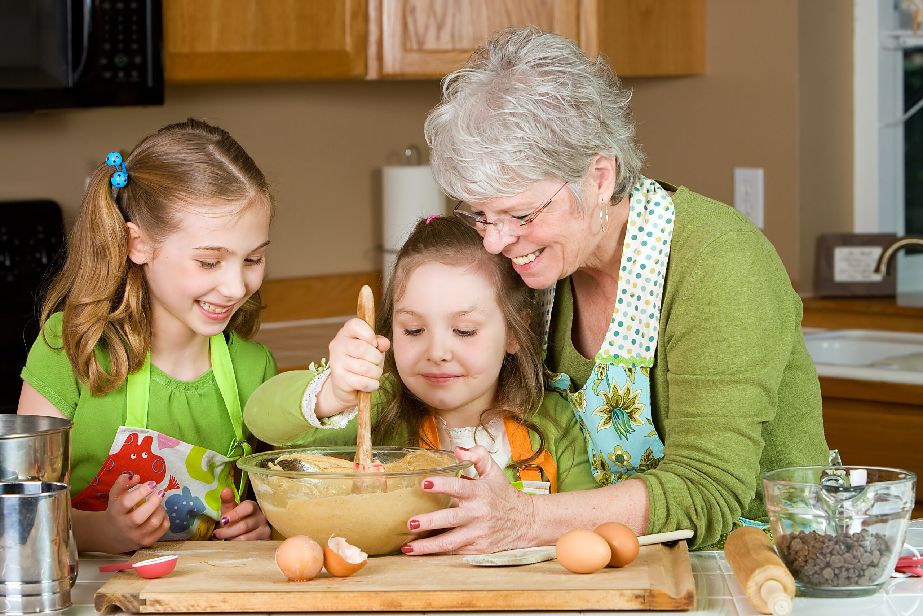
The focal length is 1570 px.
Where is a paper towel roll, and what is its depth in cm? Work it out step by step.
Location: (405, 206)
Endpoints: (385, 278), (419, 164)
Apparent span = sqrt((419 - 385)^2 + (278 - 164)^2) = 119 px
Actual span: about 25.7 cm
Depth = focal length * actual span / apparent span = 1570 * 25.7 / 119 = 339.1 cm
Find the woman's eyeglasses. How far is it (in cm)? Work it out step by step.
Location: (502, 221)
Endpoints: (454, 214), (567, 184)
Apparent span = sqrt((567 - 454)^2 + (214 - 184)^2) = 117 px
Actual span: about 13.9 cm
Depth = focal length * actual span / apparent span = 1570 * 13.9 / 117 = 186.5 cm
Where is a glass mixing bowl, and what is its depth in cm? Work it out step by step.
Location: (339, 498)
Endpoints: (256, 494), (450, 499)
Apparent span = sqrt((450 - 256)^2 + (499 - 494)^2) = 194 px
Actual span: about 20.0 cm
Depth = focal length * actual span / apparent span = 1570 * 20.0 / 194 = 161.9 cm
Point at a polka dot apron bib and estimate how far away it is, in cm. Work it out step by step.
Location: (627, 352)
Endpoints: (615, 482), (643, 177)
Apparent span = sqrt((643 - 615)^2 + (482 - 177)^2) = 306 px
Actual span: about 37.6 cm
Depth = focal length * actual span / apparent span = 1570 * 37.6 / 306 = 192.9 cm
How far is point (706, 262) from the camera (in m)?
1.846
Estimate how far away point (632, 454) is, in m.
1.956
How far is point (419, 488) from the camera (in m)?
1.626
